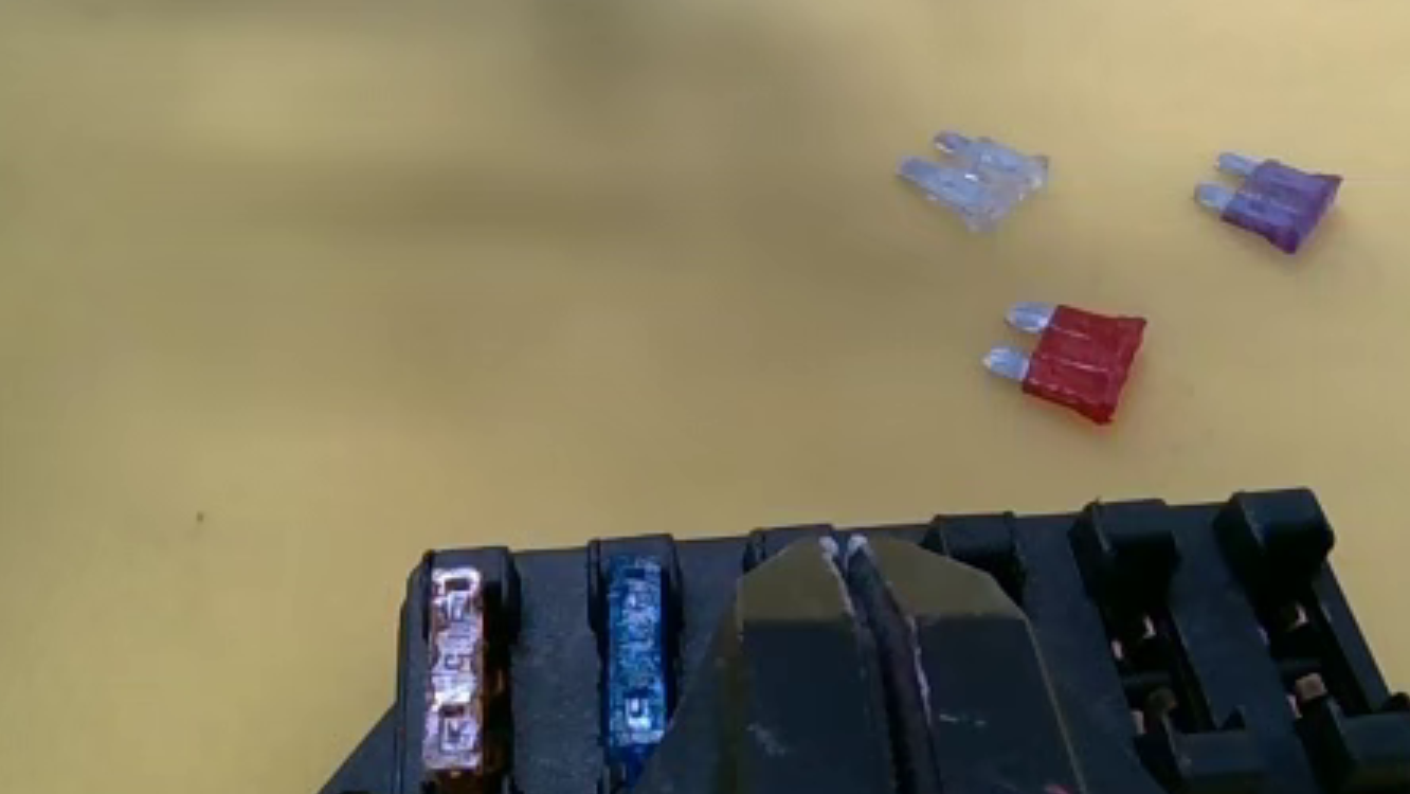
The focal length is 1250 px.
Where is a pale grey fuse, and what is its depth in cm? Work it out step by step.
Position in the image: (976, 185)
Edges: (906, 157), (1026, 199)
Size in the image = √((1026 - 906)² + (199 - 157)²) = 127 px
Real size ≈ 1.9 cm
Depth = focal length × real size / size in the image = 1250 × 1.9 / 127 = 18.7 cm
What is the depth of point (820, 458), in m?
0.153
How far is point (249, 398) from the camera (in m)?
0.153
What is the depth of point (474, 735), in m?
0.101
